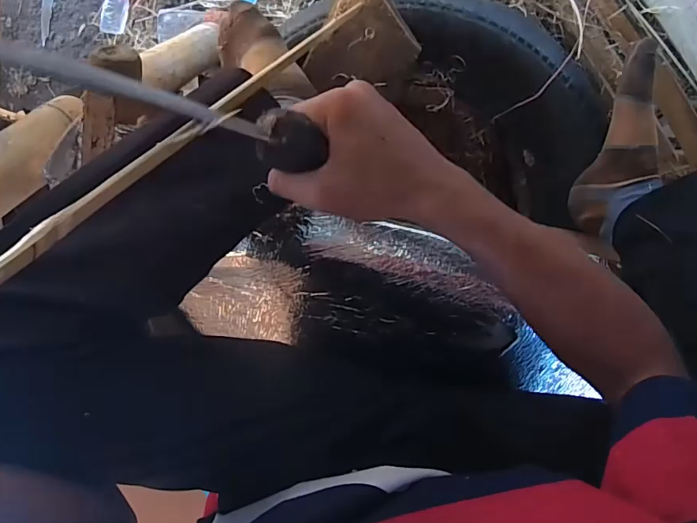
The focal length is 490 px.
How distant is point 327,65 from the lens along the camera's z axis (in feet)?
1.68

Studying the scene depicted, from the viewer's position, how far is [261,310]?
21.32 inches

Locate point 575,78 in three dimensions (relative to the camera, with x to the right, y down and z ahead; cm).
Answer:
(28.3, -20.8, 51.1)

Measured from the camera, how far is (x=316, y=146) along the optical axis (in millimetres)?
278

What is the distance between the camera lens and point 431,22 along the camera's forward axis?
1.697ft

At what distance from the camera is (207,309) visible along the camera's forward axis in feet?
1.84

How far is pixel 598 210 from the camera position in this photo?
1.639 feet

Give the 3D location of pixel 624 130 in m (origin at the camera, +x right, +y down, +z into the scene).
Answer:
(0.308, -0.129, 0.454)

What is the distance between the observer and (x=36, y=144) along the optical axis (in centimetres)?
41.4

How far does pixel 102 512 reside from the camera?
27.1cm

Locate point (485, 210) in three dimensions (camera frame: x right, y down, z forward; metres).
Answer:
(0.086, -0.030, 0.293)

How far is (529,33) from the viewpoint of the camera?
0.50 metres
